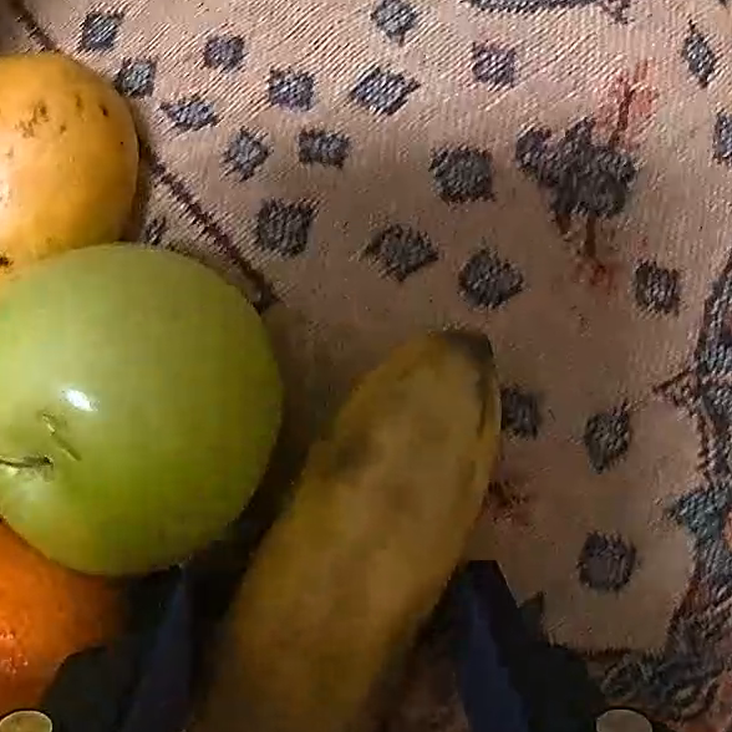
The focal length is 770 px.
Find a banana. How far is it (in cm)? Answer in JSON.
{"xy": [346, 578], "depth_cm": 10.3}
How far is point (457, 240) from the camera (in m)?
0.127
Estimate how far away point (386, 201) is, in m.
0.130
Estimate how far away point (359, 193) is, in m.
0.130
